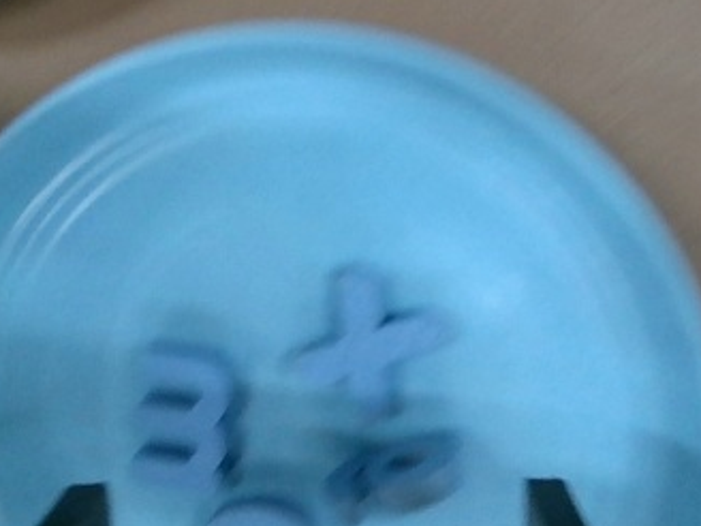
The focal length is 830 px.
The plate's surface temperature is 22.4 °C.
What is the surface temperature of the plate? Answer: The plate's surface temperature is 22.4 °C.
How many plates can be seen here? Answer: There is one plate.
If you stretched a string from pixel (268, 31) straight to the plus located at (364, 336), how long would it be? Answer: 7.6 centimetres
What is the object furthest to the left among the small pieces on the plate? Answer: A bluish piece shaped like a 3
So how far away from us is the plus located at (364, 336) in this picture? Answer: 20.3 centimetres
how far between pixel (417, 214) and the blue plate located at (627, 238) Answer: 4.8 centimetres
What's the camera depth reading for the blue plate located at (627, 238)? Answer: 18.6 centimetres
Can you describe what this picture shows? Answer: A blurry close-up shows a light blue plate on a brown surface, holding a few small bluish pieces shaped like characters, with dark gripper tips at the bottom edge.
